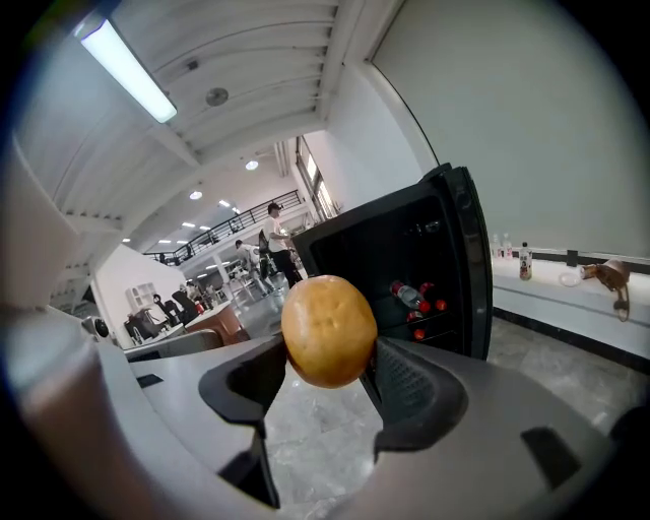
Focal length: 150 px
Prompt: What is the distance between point (418,225) and the orange at (329,331), measured point to point? Answer in metres. Format: JSON
Response: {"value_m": 0.39}

Prompt: What is the distance between point (346,188) and point (447,218), measured point to point? Answer in metres. Format: JSON
Response: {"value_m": 2.62}

Prompt: What is the distance between point (325,121) and point (338,124), measured point to point? Answer in metres. Format: JSON
Response: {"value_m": 0.48}

Prompt: What is the distance between point (374,136) and point (252,147), measured point to point? Answer in metres. Format: JSON
Response: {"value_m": 1.79}

Prompt: Tell me the distance from the viewpoint to the orange at (329,331). Answer in metres. Format: JSON
Response: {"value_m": 0.08}

Prompt: Given point (325,121) and point (374,136), return the one closer to the camera. Format: JSON
Response: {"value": "point (374,136)"}

Prompt: From the camera, how far is point (418,225)? Answer in metres. Format: JSON
Response: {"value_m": 0.36}

Prompt: At what distance from the camera does point (252,147) appear? Answer in metres. Format: JSON
Response: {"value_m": 1.91}

